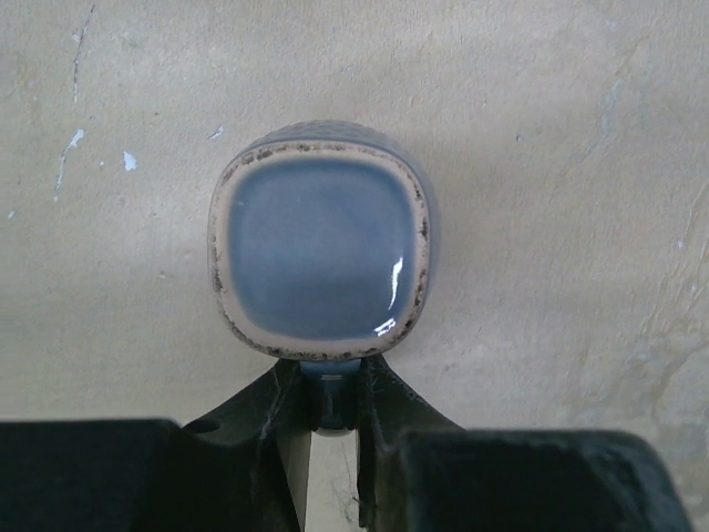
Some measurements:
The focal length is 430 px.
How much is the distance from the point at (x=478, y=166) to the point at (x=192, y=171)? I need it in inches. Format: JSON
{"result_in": 4.4}
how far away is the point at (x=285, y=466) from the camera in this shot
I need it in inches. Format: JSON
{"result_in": 3.0}
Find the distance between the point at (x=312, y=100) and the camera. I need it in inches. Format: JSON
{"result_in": 6.5}
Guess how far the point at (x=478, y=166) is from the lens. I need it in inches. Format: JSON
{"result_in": 6.7}
